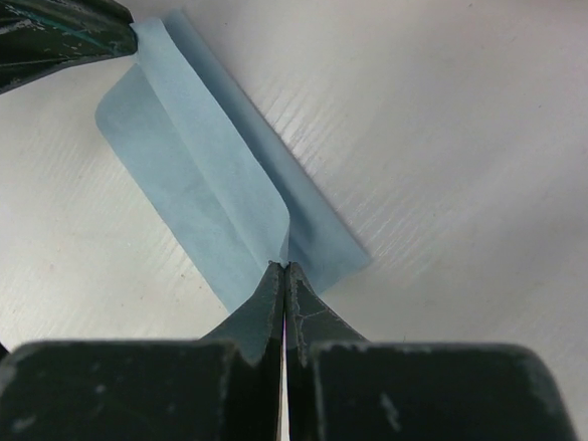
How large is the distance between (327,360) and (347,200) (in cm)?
13.0

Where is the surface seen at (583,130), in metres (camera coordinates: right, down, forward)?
(0.103, -0.032, 0.140)

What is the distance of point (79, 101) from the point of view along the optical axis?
0.624 feet

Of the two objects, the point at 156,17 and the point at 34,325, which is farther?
the point at 34,325

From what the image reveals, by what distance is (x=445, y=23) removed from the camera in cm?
14.9

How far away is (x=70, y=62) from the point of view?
0.497ft

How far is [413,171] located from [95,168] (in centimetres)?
14.8

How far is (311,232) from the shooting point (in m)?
0.165

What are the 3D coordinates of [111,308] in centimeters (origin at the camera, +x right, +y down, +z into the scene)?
(-9.1, 4.4, 19.3)

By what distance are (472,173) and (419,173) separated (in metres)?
0.019

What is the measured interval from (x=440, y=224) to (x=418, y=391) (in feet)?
0.430

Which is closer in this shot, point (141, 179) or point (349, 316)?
point (349, 316)

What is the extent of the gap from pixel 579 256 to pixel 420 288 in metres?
0.057

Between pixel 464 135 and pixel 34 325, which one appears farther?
pixel 34 325

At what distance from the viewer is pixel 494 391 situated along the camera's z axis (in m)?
0.032

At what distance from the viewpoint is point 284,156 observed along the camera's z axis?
16.7 cm

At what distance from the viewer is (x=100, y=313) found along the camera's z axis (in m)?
0.195

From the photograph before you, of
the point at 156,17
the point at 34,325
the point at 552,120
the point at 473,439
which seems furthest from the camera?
the point at 34,325

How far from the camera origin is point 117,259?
0.625ft

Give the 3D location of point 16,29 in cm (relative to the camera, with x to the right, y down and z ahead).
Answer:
(-9.4, -6.5, 13.2)

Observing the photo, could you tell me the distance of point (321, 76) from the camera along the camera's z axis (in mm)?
161

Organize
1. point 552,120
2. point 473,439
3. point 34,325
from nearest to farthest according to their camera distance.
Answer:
point 473,439
point 552,120
point 34,325

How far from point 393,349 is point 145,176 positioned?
0.172 m
